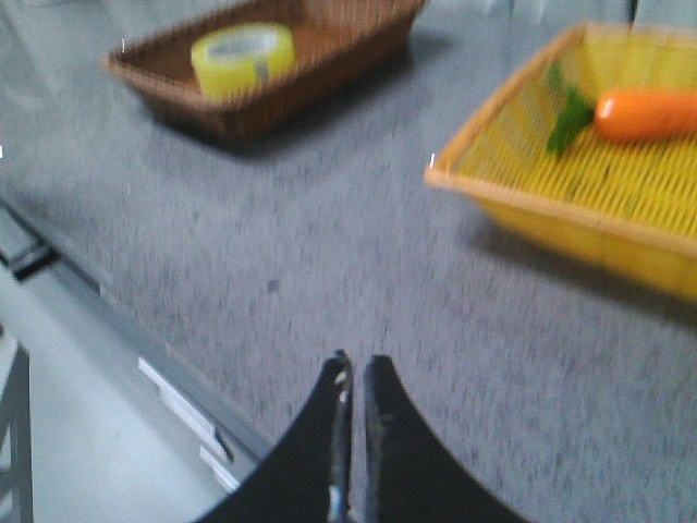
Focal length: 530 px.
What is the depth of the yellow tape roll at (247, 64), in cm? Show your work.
Actual size ≈ 10.9 cm
Edges: (196, 74), (291, 34)
Size in the image = √((291 − 196)² + (74 − 34)²) = 103 px
Distance = focal length × actual size ÷ size in the image = 530 × 10.9 ÷ 103 = 56.1 cm
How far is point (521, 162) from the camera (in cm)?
42.0
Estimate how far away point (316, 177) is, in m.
0.477
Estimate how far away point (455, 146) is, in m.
0.372
